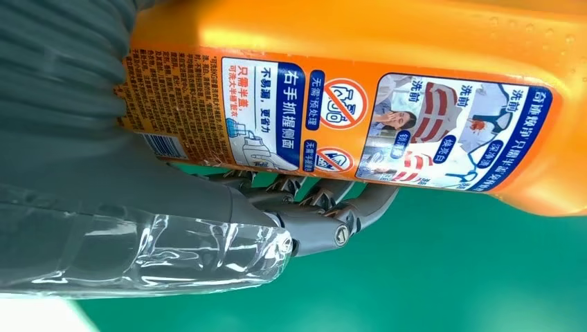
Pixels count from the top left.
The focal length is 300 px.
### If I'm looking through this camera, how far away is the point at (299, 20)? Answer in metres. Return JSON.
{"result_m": 0.088}

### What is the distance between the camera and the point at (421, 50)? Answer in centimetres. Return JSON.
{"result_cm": 8.7}

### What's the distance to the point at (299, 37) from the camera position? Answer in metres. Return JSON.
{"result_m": 0.088}

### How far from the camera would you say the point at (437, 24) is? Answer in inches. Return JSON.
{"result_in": 3.4}

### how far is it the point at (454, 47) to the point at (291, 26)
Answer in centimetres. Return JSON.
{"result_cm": 4.8}

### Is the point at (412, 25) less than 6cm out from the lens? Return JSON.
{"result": false}

